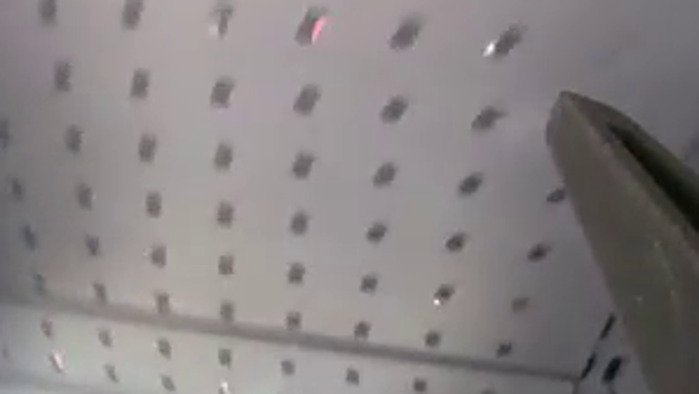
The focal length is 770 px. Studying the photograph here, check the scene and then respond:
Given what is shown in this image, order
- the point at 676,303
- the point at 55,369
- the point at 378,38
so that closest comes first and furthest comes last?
the point at 676,303 → the point at 378,38 → the point at 55,369

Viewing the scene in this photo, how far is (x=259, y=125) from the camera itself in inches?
9.46

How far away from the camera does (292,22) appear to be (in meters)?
0.21

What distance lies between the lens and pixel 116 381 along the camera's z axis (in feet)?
1.12

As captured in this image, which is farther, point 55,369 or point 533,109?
point 55,369

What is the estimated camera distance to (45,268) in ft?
0.99

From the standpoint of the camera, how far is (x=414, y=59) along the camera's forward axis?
0.720 ft

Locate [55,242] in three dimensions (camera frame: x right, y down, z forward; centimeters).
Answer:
(-11.5, 1.9, 29.0)

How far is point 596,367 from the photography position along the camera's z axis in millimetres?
292

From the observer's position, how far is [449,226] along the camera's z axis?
0.847ft

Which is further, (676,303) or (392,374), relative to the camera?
(392,374)

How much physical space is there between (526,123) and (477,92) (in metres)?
0.02

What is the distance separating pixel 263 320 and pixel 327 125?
97mm

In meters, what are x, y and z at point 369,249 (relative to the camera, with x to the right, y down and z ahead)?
(0.006, 0.018, 0.269)

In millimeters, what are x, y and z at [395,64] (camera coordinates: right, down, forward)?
(12, -38, 221)

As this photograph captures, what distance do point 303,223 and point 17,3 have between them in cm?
11.9

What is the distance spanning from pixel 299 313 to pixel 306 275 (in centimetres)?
2.1

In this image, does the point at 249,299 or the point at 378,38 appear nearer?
the point at 378,38

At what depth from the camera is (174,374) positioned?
33.0 cm

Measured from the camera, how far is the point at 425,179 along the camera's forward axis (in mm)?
247

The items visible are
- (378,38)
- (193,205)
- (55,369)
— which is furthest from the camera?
(55,369)

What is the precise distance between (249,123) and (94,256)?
0.10 metres

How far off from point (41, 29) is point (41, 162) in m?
0.06
